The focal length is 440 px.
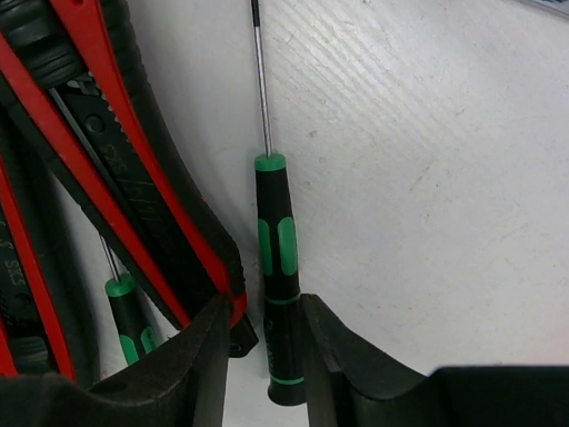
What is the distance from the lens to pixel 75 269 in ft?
0.475

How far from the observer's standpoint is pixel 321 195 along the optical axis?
5.94 inches

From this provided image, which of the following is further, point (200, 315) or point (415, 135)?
point (415, 135)

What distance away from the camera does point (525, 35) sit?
0.139 metres

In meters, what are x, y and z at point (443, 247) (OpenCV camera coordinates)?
(0.060, 0.013, 0.166)

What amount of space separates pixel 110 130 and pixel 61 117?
0.012m

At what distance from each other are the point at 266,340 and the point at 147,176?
79mm

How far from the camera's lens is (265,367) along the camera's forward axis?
17.8 cm

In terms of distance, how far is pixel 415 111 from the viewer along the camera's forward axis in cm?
14.4

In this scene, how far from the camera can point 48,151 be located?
0.370 ft

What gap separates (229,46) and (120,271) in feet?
0.274

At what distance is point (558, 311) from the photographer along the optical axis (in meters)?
0.187

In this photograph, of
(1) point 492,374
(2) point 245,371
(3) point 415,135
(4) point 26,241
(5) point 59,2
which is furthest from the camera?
(2) point 245,371

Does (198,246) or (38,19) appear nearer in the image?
(38,19)

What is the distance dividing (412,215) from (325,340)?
77 millimetres

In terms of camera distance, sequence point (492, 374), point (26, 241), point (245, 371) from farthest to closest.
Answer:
point (245, 371), point (26, 241), point (492, 374)

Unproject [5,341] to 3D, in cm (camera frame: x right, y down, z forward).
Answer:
(-9.3, 4.3, 13.9)

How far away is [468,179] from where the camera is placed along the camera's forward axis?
156 mm

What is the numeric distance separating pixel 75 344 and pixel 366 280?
0.107m

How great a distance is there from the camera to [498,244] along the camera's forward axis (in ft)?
0.555

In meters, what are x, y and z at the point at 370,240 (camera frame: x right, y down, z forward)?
(0.031, 0.010, 0.161)

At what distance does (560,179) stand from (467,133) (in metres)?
0.043

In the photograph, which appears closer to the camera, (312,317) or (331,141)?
(312,317)
